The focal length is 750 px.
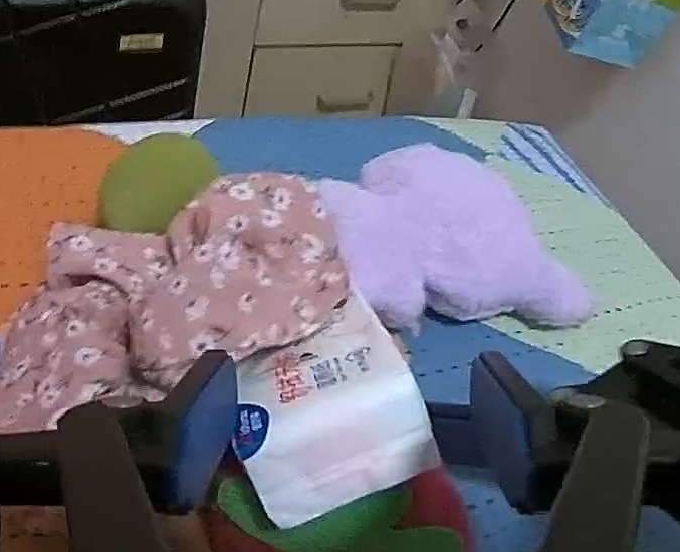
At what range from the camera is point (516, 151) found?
0.379 m

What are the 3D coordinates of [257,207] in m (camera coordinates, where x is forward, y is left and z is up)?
(0.197, 0.022, 0.018)

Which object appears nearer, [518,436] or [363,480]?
[518,436]

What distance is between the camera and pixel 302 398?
0.162m

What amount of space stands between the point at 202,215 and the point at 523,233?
127 millimetres

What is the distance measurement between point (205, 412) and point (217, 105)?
3.537ft

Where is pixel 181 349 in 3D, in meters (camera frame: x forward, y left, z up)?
(0.169, 0.036, -0.017)

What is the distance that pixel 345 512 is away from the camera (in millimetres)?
159

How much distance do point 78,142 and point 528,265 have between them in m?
0.189

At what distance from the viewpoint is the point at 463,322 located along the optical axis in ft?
0.898

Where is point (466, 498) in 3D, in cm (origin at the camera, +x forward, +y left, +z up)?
(21.9, -3.8, -6.8)

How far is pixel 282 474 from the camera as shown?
154 mm

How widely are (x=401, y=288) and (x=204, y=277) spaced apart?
0.089 metres

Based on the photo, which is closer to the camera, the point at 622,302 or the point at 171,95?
the point at 622,302

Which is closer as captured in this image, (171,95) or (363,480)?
(363,480)

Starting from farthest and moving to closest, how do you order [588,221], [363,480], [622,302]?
[588,221], [622,302], [363,480]

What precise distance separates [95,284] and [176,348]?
0.157 feet

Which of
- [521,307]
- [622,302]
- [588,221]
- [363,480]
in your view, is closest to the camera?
[363,480]

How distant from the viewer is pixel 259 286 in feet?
0.592

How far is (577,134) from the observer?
0.978m

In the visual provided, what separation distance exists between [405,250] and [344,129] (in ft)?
0.395

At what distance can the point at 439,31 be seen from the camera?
3.812ft

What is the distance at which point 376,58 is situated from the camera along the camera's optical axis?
3.954ft
